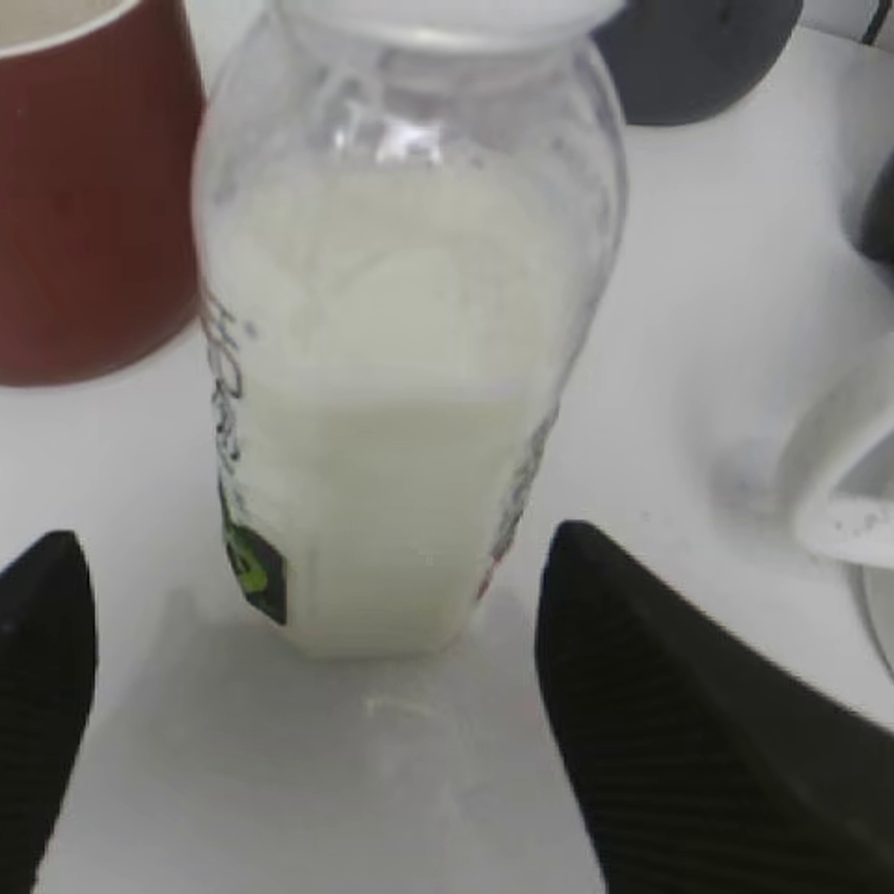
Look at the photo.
Prompt: From the jaws, how far left or right is the milk at pixel 393,373 in centimeters? Just the number. Positive means left.
Response: -0.8

Prompt: What depth would a depth sensor at the camera report for the milk at pixel 393,373 in centimeters? Just the number.
Response: 10.7

